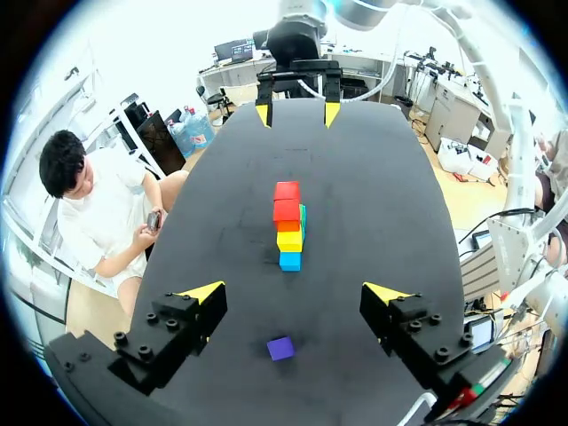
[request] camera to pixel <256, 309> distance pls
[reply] Approximately 27.3 centimeters.
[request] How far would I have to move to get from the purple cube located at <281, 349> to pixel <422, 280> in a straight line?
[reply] 26.1 centimeters
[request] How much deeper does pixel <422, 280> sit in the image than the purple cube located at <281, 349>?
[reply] Roughly 4.9 centimeters.
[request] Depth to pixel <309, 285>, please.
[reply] 28.8 centimeters or so.
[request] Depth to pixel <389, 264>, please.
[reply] Looks like 28.8 centimeters.
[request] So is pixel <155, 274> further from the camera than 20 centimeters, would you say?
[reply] Yes
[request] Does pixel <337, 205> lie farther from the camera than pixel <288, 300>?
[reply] Yes
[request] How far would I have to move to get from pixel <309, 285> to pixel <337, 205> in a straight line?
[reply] They're about 16.7 centimeters apart.
